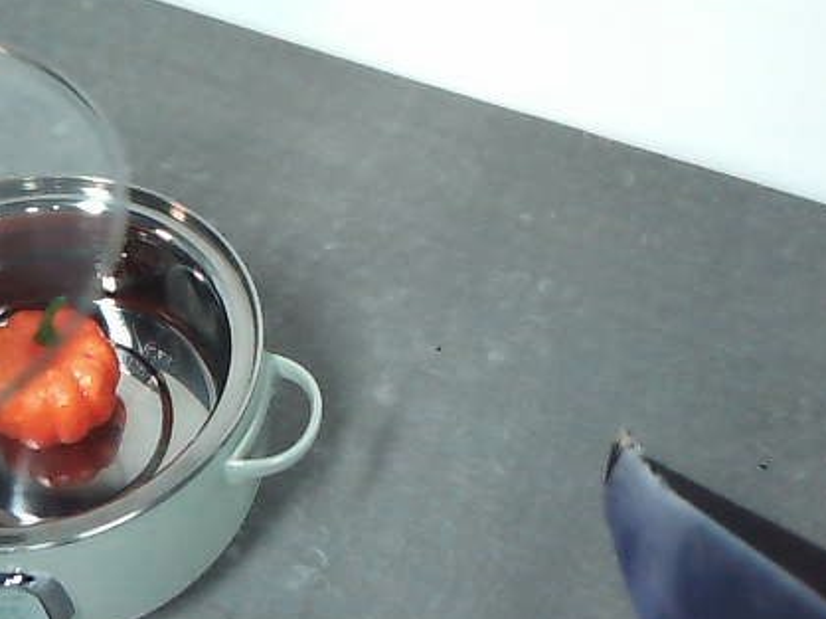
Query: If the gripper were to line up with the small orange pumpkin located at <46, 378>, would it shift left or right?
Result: Left, no doubt.
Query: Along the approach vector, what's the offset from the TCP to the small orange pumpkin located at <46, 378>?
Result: Around 31.1cm forward.
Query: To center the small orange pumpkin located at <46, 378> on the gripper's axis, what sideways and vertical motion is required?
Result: Move 13.3cm left and 14.2cm down.
